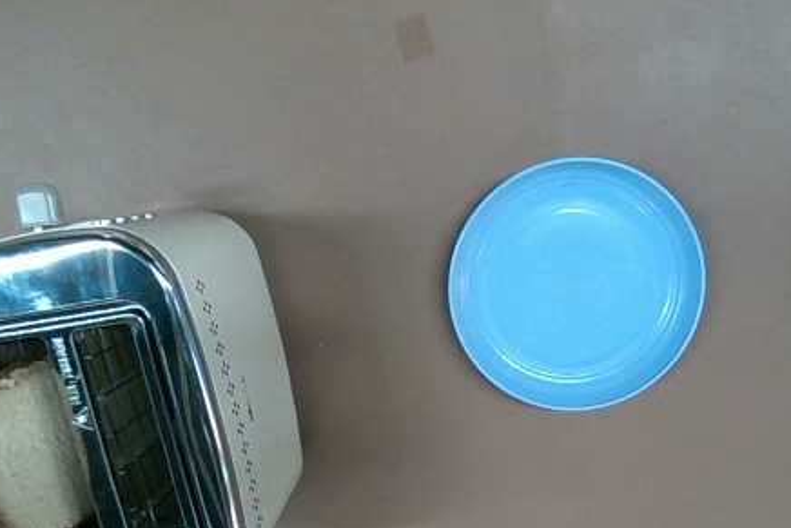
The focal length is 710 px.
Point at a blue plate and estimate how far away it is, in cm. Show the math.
Location: (577, 264)
Endpoints: (449, 283), (704, 283)
Apparent size = 704 - 449 = 255 px
True size ≈ 19.9 cm
Distance = focal length · true size / apparent size = 710 · 19.9 / 255 = 55.4 cm
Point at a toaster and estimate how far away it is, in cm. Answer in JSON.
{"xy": [147, 309], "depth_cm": 39.3}
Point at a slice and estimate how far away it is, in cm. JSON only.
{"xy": [19, 463], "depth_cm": 39.2}
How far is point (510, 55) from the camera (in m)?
0.528
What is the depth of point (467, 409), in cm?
59.4
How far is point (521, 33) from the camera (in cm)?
52.5
